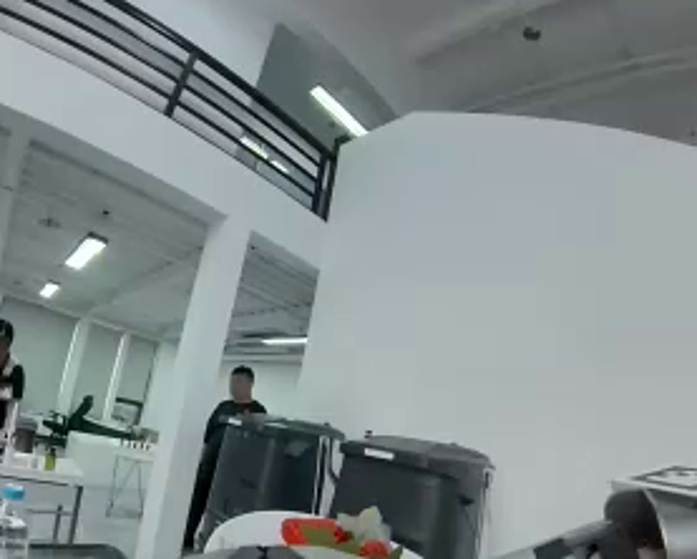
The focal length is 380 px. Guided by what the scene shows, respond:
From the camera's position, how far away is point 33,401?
4.252m

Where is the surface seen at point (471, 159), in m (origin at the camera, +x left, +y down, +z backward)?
(-0.823, -0.799, -2.596)

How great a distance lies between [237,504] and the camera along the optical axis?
5.153 feet

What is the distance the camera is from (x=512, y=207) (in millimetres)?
2275

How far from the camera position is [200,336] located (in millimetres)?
2141

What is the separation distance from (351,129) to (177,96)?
3447 mm

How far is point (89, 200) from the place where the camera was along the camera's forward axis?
2.662 metres

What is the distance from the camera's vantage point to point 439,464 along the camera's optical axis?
1.186m

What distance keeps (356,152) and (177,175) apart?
1.701 m

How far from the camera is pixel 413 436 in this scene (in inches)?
80.20

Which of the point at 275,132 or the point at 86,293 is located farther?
the point at 86,293

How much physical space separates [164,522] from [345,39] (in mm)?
4582

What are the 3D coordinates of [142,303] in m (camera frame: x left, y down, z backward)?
(2.833, 0.249, -4.772)

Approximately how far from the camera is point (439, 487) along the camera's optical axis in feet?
3.866

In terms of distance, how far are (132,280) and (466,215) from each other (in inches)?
148.85

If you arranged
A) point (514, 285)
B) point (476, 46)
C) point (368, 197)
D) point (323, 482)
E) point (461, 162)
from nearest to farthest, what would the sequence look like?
1. point (323, 482)
2. point (514, 285)
3. point (461, 162)
4. point (368, 197)
5. point (476, 46)

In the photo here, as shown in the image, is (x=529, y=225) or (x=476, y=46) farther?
(x=476, y=46)

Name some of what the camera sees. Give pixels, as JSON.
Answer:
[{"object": "plate", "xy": [250, 530]}]
